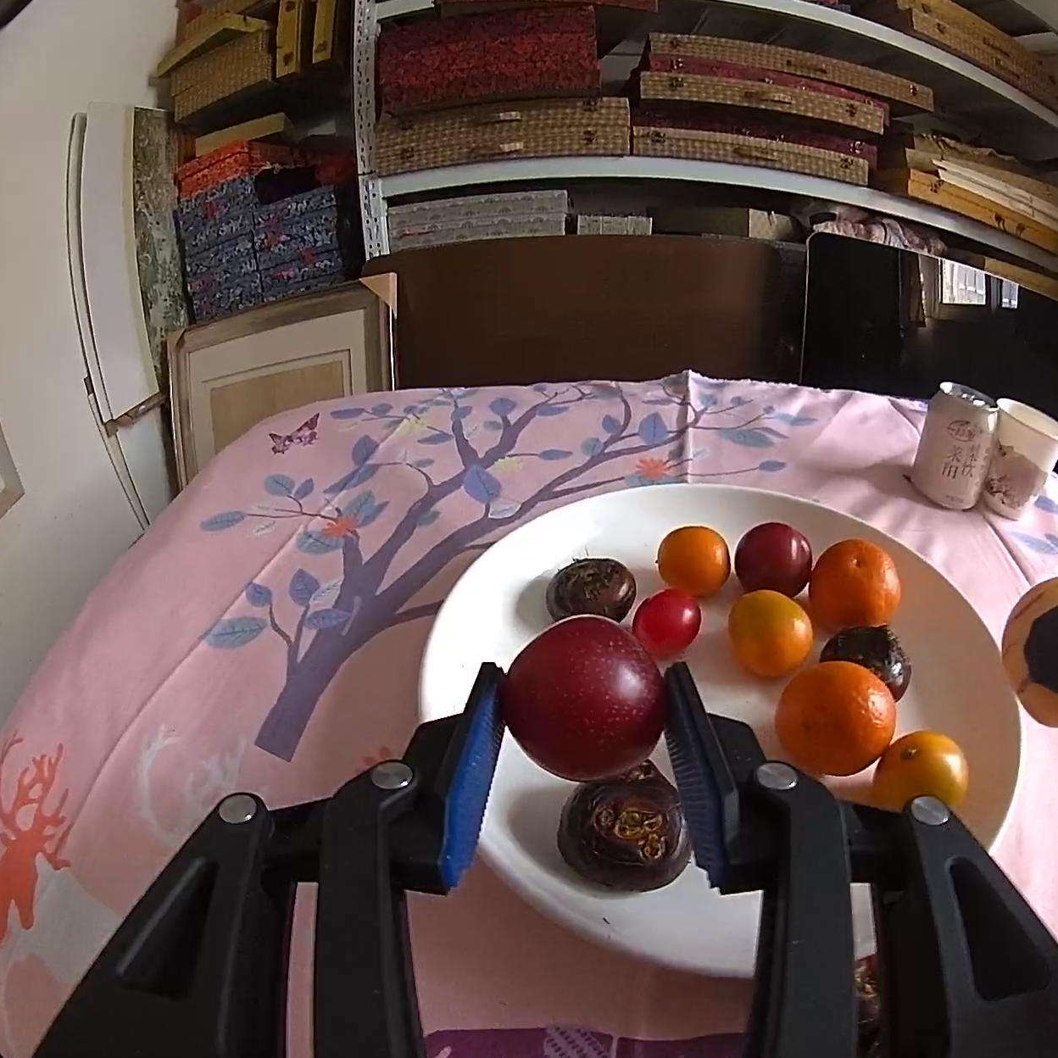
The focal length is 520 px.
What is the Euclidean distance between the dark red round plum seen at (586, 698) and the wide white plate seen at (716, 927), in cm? around 9.3 centimeters
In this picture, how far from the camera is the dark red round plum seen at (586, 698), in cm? around 10.3 centimeters
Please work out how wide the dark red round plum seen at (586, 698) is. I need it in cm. around 3.5 centimeters
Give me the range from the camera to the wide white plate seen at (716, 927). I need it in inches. around 4.8 inches
